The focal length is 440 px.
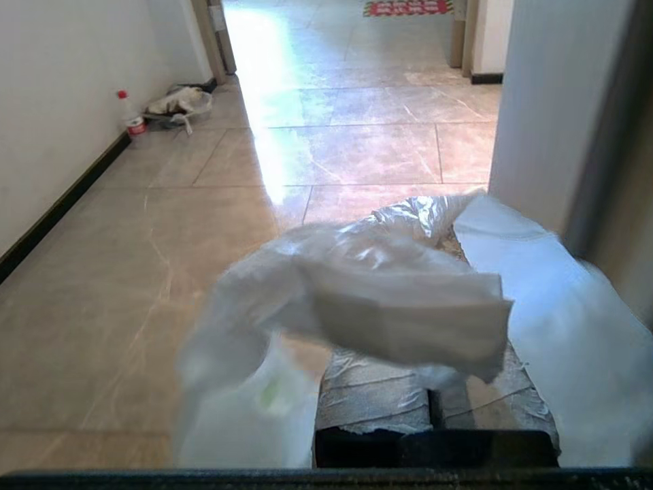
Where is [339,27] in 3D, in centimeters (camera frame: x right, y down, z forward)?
(8.3, -135.1, 272.5)

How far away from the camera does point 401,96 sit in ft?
6.081

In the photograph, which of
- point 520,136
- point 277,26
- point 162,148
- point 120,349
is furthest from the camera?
point 277,26

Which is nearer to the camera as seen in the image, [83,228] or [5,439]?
[5,439]

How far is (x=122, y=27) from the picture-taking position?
174.9 cm

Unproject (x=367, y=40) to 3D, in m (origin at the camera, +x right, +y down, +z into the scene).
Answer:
(0.234, -1.167, 2.489)

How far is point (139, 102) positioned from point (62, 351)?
1.163 m

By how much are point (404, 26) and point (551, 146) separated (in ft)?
9.048

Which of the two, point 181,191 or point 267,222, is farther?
point 181,191

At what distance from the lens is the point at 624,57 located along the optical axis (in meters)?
0.149

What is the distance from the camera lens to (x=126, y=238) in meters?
1.308

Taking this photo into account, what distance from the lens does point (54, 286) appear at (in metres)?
1.192

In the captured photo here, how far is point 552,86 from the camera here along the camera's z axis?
0.214 m

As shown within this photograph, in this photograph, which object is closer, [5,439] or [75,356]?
[5,439]

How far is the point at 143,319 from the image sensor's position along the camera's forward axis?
1.063 metres

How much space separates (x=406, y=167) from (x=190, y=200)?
0.696 metres

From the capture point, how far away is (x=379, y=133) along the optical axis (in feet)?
5.311

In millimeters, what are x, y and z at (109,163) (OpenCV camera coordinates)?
(-781, -295, 1667)

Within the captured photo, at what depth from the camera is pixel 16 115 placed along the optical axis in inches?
51.06

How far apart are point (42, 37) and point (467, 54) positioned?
155.8cm

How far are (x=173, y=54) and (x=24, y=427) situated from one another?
5.381ft

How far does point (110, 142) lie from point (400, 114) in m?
1.088

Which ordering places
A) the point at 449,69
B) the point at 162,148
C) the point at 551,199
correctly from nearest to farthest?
the point at 551,199 < the point at 162,148 < the point at 449,69
